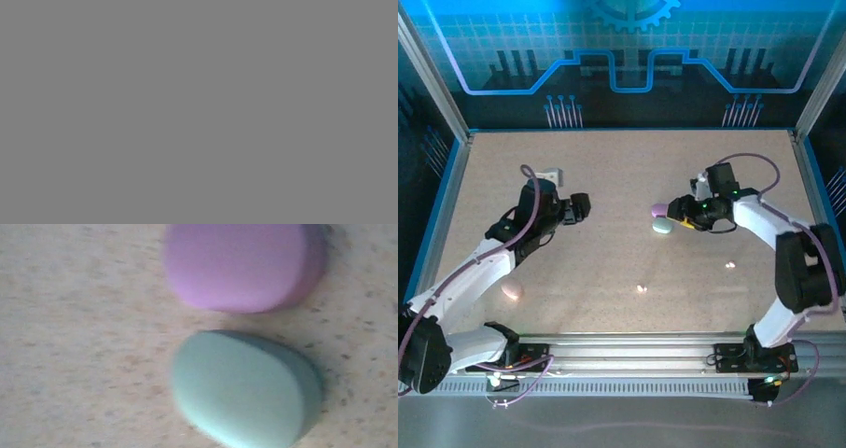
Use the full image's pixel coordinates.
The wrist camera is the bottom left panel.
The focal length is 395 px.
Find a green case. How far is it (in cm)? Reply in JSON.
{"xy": [245, 393], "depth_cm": 14.0}
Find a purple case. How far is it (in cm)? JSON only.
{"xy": [244, 252], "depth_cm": 13.1}
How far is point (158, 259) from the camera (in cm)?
19.0
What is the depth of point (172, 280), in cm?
15.4
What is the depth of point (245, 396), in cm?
14.0
